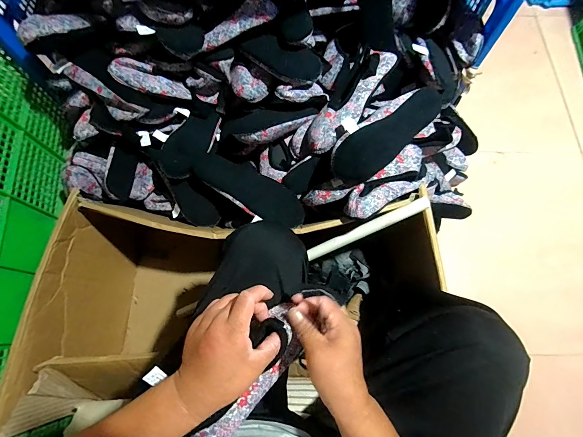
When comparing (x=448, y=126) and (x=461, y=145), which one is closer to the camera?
(x=448, y=126)

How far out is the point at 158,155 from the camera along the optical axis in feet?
2.350

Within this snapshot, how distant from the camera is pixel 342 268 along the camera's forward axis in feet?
2.606

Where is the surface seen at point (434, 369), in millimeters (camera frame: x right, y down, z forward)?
(189, 199, 410)

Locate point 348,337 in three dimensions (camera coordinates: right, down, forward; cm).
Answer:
(6.0, 12.6, 33.0)

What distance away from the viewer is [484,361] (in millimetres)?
387

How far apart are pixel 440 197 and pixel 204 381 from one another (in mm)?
665

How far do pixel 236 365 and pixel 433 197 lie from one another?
62.7cm

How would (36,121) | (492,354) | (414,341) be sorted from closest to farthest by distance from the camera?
(492,354), (414,341), (36,121)

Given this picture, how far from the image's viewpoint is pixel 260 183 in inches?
26.00

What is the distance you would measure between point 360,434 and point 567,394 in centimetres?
95.5

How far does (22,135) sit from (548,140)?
1.485 metres

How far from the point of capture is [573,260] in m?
0.929

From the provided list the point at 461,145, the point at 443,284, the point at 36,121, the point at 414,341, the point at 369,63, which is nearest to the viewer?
the point at 414,341

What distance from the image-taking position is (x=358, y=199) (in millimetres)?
602

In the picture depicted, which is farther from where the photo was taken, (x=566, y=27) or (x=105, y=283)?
(x=566, y=27)

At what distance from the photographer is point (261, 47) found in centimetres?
67.3

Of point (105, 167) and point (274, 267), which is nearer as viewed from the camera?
point (274, 267)

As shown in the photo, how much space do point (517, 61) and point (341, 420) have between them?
4.560 feet

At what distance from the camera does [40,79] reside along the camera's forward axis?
0.693m

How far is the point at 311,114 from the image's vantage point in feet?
2.298

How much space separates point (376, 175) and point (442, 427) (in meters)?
0.424

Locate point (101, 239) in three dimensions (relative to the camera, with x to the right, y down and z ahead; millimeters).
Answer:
(-434, 48, 711)
